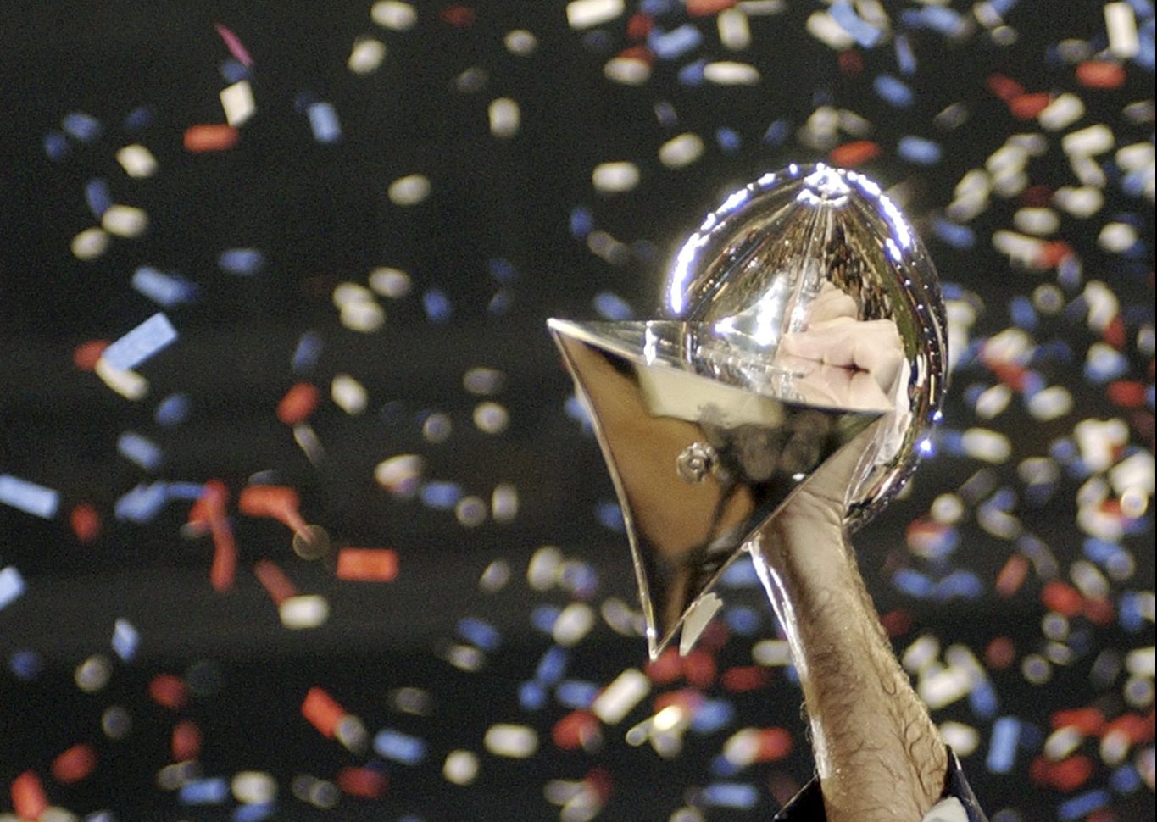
What depth would a depth sensor at the camera report for the silver trophy @ x=764, y=377? 1.30 m or so.
